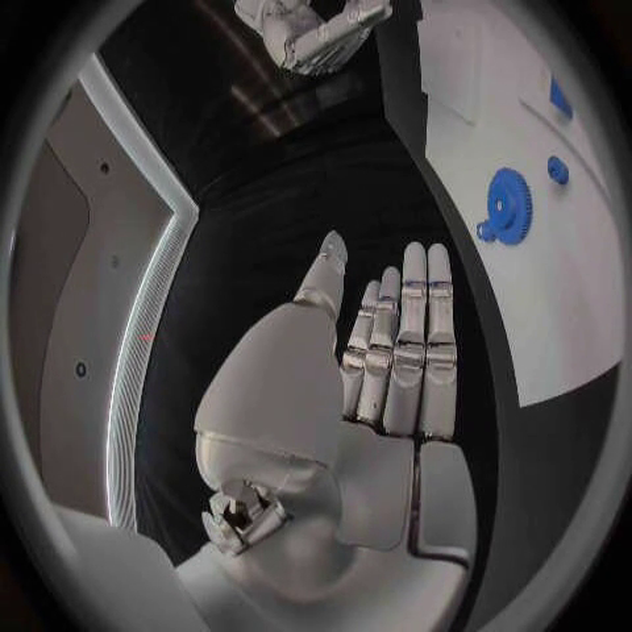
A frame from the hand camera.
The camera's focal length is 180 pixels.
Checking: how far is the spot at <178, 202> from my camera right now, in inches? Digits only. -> 52.8
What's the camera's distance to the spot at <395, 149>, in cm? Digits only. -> 80.2
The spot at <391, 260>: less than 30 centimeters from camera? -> no
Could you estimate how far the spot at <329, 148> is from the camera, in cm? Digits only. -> 98.5
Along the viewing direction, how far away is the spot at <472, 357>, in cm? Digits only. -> 41.4
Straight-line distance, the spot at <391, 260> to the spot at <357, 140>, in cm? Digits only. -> 75.5
